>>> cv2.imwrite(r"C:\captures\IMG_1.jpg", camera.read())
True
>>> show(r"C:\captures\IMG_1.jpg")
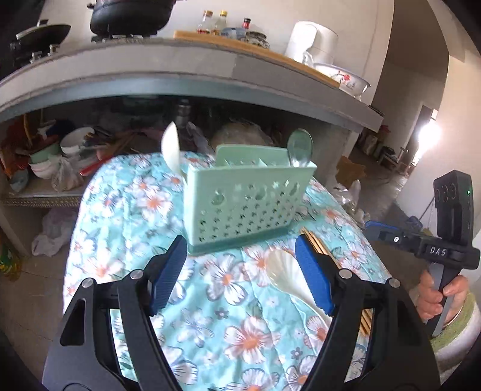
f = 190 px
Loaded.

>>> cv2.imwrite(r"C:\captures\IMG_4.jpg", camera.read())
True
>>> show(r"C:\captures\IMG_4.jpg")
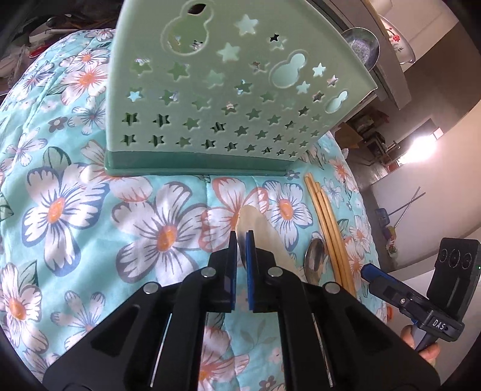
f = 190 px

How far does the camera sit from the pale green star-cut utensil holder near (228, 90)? about 3.6 inches
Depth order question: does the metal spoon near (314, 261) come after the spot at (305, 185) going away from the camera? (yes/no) no
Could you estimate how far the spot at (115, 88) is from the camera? about 2.5 inches
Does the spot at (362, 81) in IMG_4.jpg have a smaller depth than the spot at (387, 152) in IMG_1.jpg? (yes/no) yes
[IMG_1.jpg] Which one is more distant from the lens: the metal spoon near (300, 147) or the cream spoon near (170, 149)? the metal spoon
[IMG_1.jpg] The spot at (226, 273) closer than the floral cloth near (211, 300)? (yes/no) no
